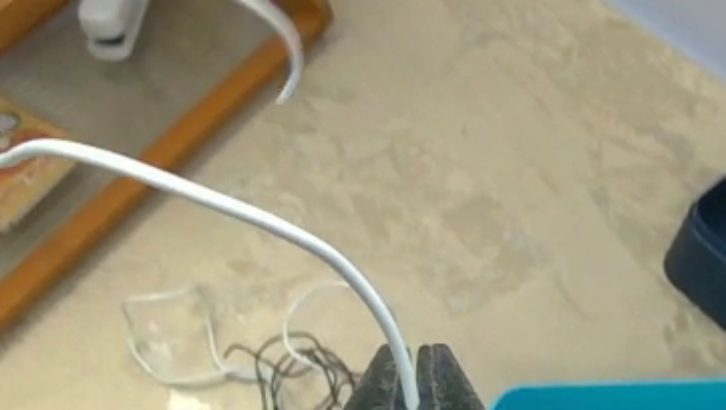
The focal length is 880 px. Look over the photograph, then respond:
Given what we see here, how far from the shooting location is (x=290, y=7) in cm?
66.4

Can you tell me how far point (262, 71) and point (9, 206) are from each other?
0.620 ft

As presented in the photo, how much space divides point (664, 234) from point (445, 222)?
0.478 ft

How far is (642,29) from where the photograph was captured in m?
0.688

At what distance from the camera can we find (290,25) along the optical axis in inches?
25.37

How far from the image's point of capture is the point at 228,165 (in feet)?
1.975

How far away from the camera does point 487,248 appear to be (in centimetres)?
56.1

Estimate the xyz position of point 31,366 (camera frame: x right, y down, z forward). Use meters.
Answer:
(-0.191, 0.094, 0.511)

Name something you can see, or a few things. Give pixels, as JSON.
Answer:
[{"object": "white cable", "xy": [206, 195]}]

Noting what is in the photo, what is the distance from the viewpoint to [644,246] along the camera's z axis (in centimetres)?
56.2

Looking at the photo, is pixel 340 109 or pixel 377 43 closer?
pixel 340 109

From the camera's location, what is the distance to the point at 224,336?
1.716 ft

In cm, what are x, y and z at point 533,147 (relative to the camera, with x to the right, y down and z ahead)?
(12.1, -4.0, 61.3)

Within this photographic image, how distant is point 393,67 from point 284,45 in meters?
0.082

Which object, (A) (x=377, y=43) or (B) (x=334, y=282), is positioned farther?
(A) (x=377, y=43)

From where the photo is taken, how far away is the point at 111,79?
0.639 metres

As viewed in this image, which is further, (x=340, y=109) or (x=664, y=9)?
(x=664, y=9)

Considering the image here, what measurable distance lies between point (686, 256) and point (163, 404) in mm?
321
